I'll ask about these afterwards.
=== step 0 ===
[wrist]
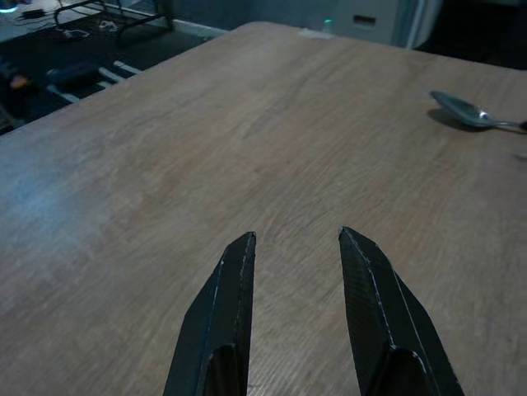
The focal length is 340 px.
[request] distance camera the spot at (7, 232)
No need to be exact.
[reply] 23 cm
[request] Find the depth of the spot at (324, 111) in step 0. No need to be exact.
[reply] 34 cm
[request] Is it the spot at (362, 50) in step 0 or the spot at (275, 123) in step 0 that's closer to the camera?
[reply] The spot at (275, 123) in step 0
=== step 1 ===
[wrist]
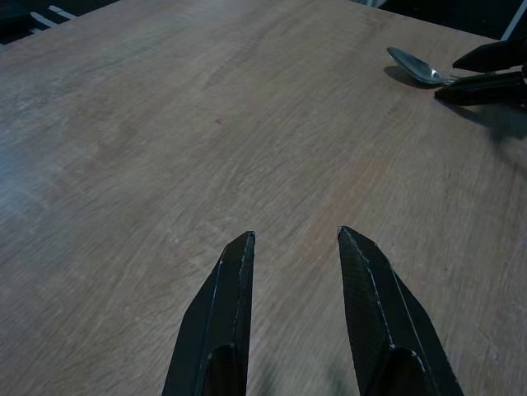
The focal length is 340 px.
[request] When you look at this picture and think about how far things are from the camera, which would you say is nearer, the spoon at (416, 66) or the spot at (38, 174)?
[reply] The spot at (38, 174)
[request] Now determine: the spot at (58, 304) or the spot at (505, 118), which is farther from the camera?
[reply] The spot at (505, 118)
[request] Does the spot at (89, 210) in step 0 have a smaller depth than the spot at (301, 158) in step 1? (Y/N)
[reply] Y
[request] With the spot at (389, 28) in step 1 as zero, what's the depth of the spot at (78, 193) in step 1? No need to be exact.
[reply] -20 cm
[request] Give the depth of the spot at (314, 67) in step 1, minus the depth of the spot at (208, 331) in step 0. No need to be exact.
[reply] 31 cm
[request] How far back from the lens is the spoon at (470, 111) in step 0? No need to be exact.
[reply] 32 cm
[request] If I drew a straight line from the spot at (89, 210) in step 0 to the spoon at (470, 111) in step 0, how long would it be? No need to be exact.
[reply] 34 cm
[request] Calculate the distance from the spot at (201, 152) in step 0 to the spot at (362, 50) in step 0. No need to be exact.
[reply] 30 cm
